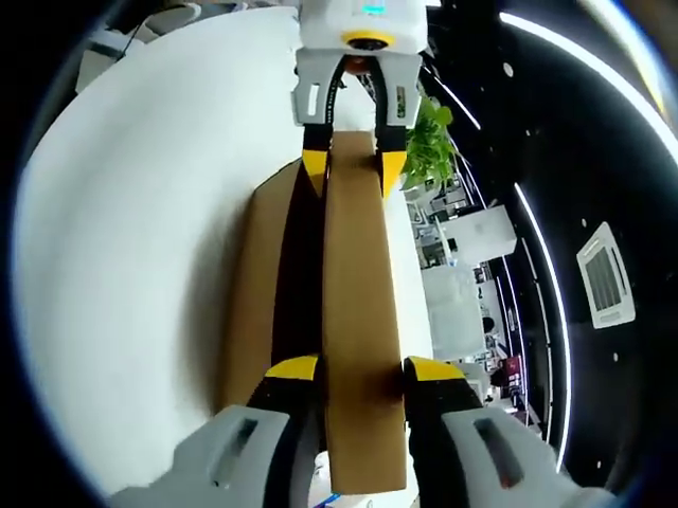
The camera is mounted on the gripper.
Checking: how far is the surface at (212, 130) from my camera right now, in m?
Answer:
0.219 meters
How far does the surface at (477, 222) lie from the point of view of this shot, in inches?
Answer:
191.2 inches
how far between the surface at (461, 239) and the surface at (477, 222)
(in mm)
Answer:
595 millimeters
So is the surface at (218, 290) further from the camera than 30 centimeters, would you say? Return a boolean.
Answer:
false
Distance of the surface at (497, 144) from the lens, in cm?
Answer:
342.4 centimeters
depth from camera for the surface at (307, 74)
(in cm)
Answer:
12.3 centimeters
